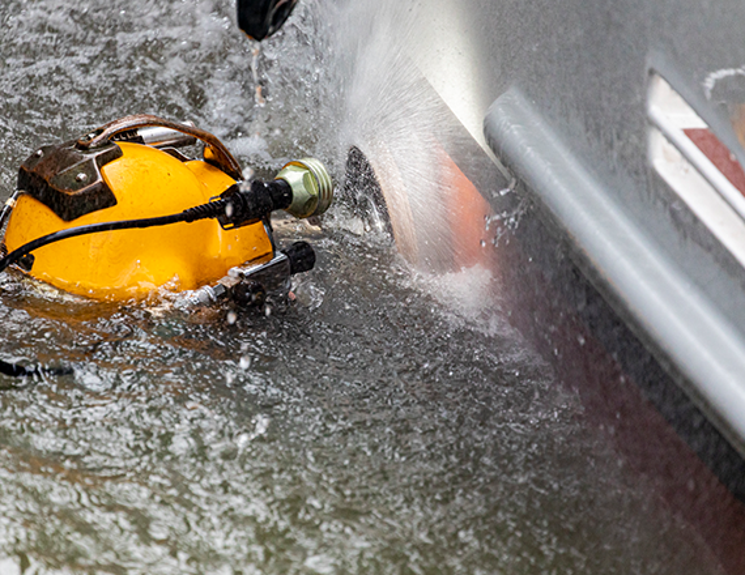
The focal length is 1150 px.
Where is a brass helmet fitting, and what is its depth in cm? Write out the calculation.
Pixel: (307, 187)
Edge pixels: (299, 160), (315, 214)
Apparent size = √((315 - 299)² + (214 - 160)²) = 56 px
True size ≈ 6.6 cm
Distance = focal length · true size / apparent size = 1150 · 6.6 / 56 = 135.5 cm
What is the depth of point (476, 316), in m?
1.349
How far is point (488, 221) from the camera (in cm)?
127.2
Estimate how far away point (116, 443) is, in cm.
110.3
